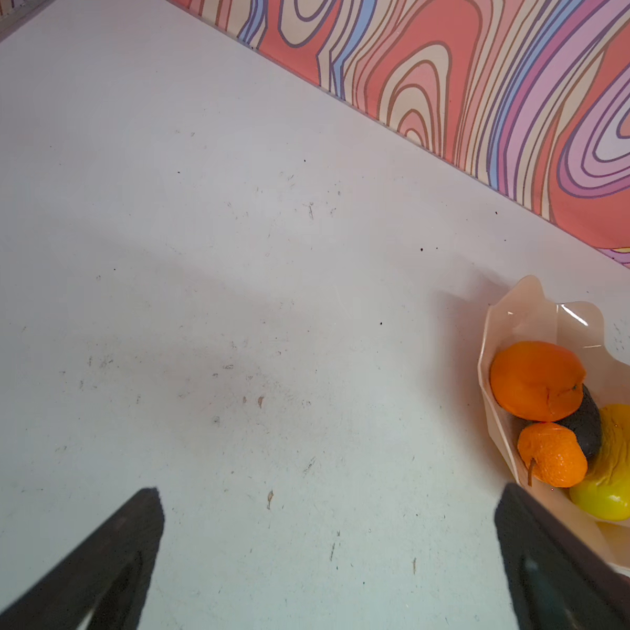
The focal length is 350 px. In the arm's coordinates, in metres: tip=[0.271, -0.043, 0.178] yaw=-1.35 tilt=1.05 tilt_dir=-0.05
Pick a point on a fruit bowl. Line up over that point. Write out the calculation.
Fruit bowl: pixel (524, 318)
Where the gripper would land: (209, 524)
Offset right in the picture ≈ 0.301 m
Offset up in the picture ≈ 0.180 m
Picture right, in the arm's axes = (cos(yaw), sin(yaw)) = (cos(-1.35), sin(-1.35)) = (0.219, -0.976)
Picture up, in the arm's axes = (-sin(yaw), cos(yaw)) = (0.976, 0.219)
Move = offset right × picture right + offset up × picture up = 0.301 × (0.219, -0.976) + 0.180 × (0.976, 0.219) = (0.242, -0.254) m
Goal = tip + move = (0.271, -0.043) + (0.242, -0.254) = (0.513, -0.297) m
Length of the move = √(0.242² + (-0.254)²) = 0.351 m
Already lined up (within 0.02 m)? 0.351 ≥ 0.02, so no
